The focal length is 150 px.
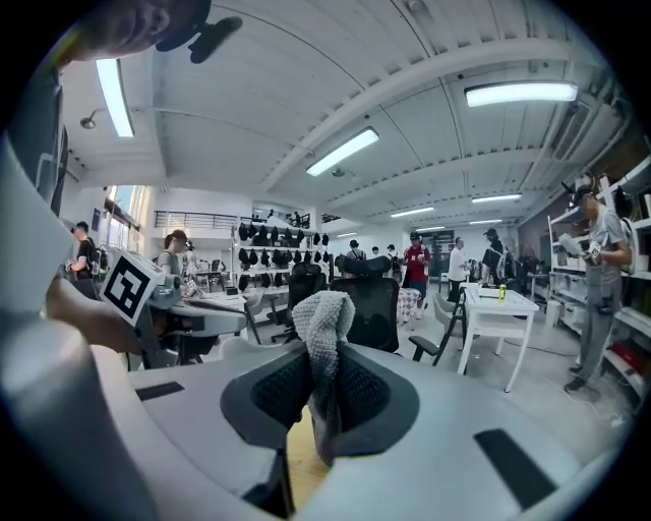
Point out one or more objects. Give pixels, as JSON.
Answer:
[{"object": "cloth", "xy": [323, 329]}]

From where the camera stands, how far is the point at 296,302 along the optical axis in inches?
70.43

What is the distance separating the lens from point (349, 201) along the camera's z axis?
3764 millimetres

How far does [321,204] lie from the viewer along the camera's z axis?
158.41 inches

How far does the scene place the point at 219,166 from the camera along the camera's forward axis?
209.5cm

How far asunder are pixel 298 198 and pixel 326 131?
2.18 metres

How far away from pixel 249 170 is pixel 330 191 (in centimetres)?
190.7

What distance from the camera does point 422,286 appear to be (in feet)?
8.38

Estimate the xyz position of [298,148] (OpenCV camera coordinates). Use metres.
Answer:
(-0.388, -1.647, 1.885)

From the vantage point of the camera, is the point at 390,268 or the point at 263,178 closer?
the point at 390,268

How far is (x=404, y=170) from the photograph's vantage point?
253.6cm

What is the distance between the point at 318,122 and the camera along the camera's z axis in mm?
1519

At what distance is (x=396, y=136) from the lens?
5.569 ft

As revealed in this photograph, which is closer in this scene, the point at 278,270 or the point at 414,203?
the point at 278,270

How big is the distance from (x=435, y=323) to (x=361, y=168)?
10.449 feet

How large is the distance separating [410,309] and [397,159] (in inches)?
98.82

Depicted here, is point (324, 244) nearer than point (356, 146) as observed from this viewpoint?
No

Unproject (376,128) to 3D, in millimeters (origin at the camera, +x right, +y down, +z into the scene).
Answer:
(678, -1774, 1591)
